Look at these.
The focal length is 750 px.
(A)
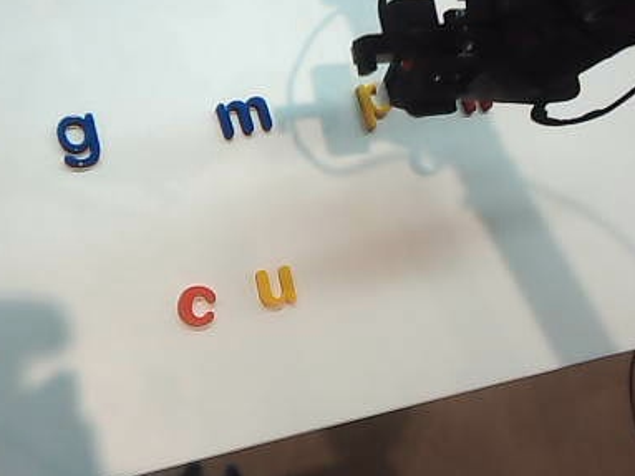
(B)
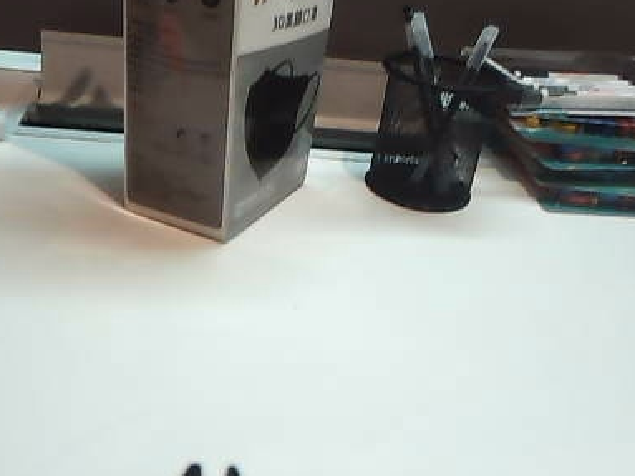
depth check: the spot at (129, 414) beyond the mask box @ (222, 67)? no
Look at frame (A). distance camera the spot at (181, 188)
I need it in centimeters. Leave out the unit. 46
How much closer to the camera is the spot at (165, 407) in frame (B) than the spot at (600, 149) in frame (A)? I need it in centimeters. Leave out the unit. 22
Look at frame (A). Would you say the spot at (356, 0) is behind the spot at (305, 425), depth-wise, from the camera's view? yes
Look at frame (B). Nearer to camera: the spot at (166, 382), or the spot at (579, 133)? spot at (166, 382)
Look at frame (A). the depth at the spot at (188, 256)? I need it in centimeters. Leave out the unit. 45
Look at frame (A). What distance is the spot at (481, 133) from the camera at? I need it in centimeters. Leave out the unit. 54
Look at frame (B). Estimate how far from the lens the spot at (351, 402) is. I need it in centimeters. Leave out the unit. 36
